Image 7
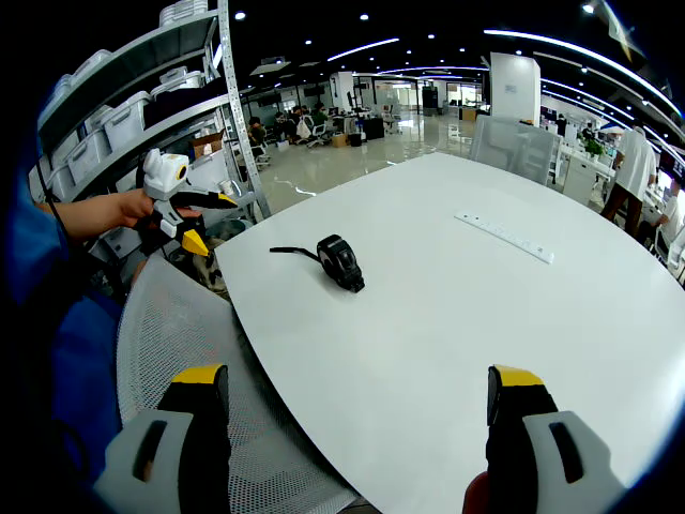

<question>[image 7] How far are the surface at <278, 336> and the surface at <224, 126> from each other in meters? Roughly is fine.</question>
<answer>Approx. 1.48m</answer>
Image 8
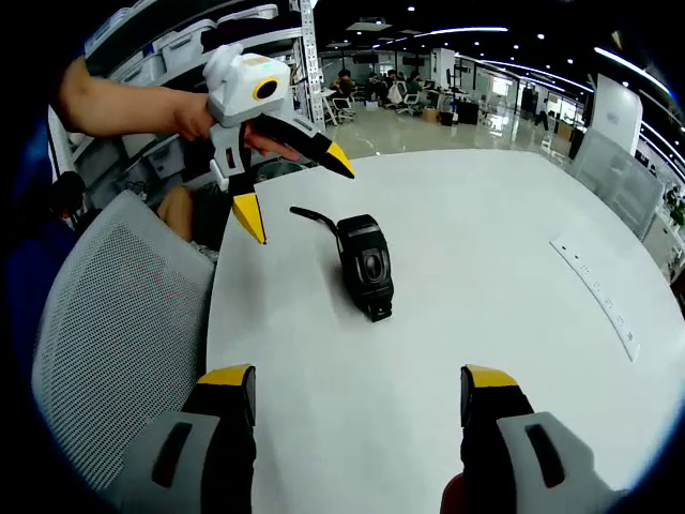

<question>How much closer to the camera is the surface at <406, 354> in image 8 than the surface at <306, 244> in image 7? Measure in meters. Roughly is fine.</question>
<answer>0.34m</answer>
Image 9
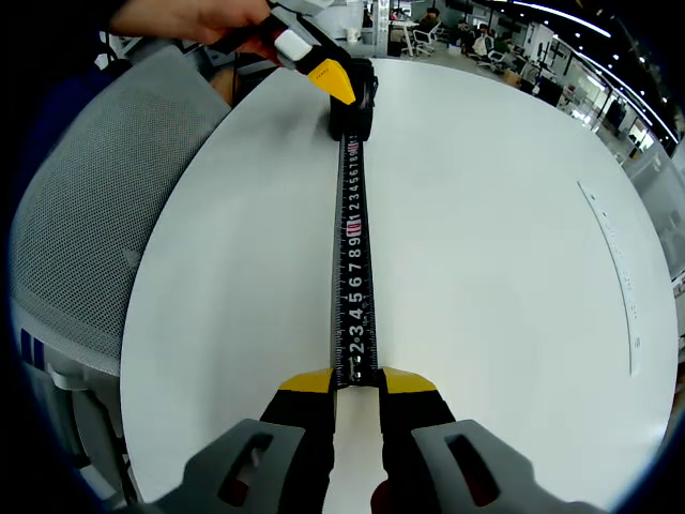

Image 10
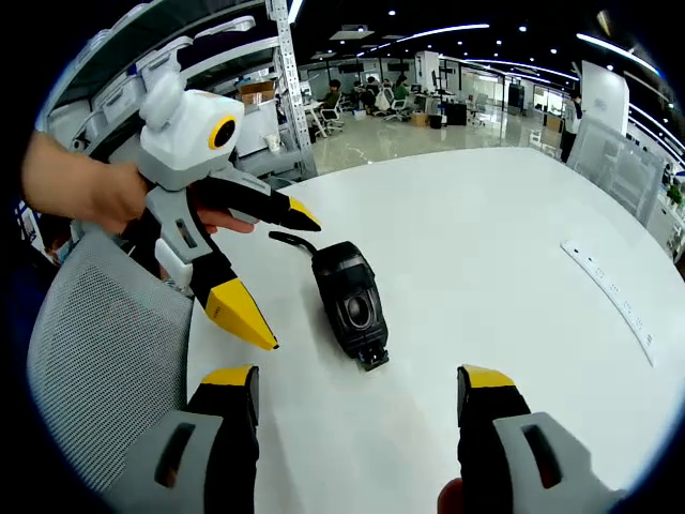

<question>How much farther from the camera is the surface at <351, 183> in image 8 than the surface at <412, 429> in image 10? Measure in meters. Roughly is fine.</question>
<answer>0.32m</answer>
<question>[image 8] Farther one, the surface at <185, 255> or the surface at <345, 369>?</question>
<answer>The surface at <185, 255></answer>
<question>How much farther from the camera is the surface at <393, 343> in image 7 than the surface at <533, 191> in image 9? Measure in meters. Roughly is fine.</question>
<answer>0.14m</answer>
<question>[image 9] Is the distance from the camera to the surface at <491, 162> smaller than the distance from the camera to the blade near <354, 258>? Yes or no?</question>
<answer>No</answer>
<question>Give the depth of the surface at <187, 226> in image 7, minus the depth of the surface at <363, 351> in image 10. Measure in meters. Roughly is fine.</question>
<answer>0.10m</answer>
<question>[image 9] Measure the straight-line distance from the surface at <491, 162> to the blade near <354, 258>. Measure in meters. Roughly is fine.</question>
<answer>Approx. 0.21m</answer>
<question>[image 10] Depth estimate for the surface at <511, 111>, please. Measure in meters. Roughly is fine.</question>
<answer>Approx. 3.86m</answer>
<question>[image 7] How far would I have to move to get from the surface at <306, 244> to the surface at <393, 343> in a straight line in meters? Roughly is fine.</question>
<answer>Approx. 0.33m</answer>
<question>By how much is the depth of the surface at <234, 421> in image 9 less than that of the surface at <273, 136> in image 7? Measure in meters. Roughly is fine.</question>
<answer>5.32m</answer>
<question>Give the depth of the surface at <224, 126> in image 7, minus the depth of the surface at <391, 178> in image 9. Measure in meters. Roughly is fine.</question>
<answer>0.95m</answer>
